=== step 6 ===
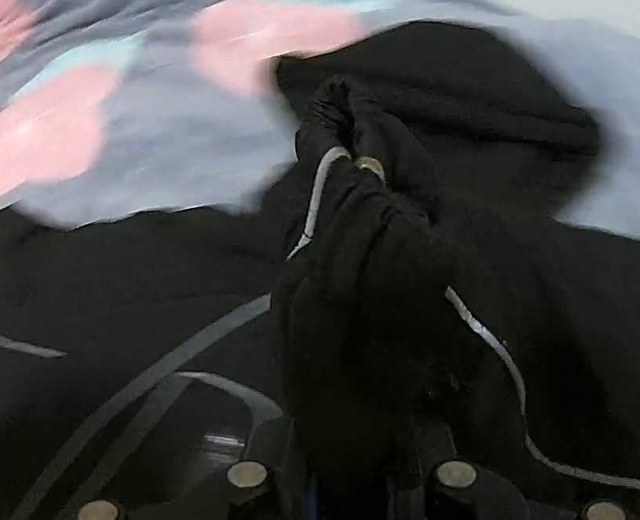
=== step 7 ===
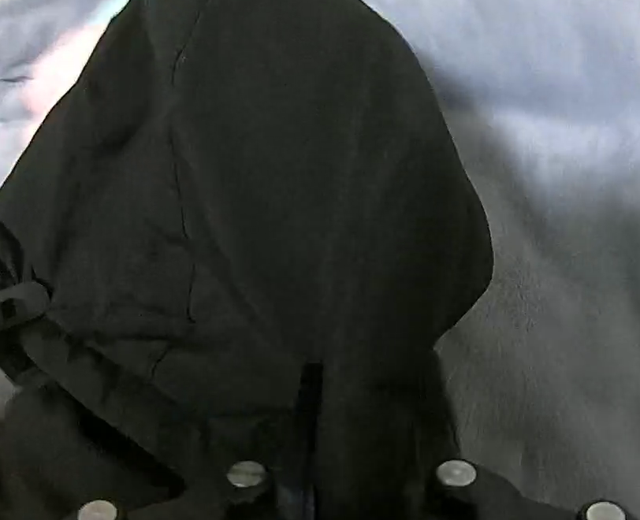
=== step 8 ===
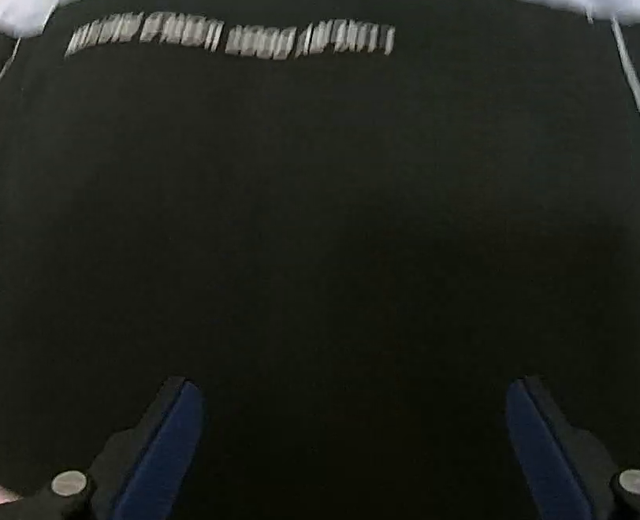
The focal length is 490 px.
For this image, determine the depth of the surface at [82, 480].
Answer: About 7.0 cm
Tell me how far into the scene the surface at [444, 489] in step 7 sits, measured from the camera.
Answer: About 8.0 cm
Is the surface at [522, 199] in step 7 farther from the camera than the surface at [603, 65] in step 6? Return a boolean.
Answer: False
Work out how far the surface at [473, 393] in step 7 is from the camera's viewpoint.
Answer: About 17.5 cm
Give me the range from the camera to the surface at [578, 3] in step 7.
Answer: About 21.6 cm
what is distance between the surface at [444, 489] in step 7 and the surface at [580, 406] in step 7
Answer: About 10.8 cm
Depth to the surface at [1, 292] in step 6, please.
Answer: About 34.0 cm
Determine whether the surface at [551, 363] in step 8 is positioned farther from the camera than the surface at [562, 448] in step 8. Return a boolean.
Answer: True
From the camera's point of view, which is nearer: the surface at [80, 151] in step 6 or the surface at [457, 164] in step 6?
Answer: The surface at [457, 164] in step 6
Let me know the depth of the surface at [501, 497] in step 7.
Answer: About 7.5 cm
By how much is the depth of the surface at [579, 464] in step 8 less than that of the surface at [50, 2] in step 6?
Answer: 54.9 cm
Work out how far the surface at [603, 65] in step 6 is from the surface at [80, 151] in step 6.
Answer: About 54.6 cm
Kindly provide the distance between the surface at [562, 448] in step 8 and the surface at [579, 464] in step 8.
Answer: About 0.6 cm
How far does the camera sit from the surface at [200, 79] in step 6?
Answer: About 48.8 cm
